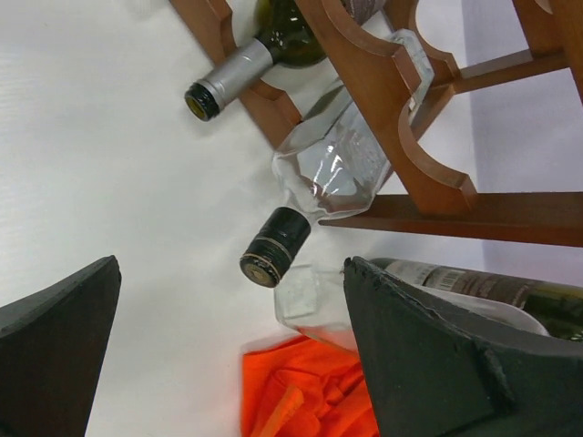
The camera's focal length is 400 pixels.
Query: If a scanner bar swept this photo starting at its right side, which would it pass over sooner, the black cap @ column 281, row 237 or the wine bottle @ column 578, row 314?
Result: the wine bottle
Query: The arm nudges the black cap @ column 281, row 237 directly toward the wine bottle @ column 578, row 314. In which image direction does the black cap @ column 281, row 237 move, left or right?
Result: right
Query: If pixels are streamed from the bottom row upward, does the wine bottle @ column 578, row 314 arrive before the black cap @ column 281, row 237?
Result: yes
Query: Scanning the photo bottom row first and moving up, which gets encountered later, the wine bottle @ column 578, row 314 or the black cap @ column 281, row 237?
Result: the black cap
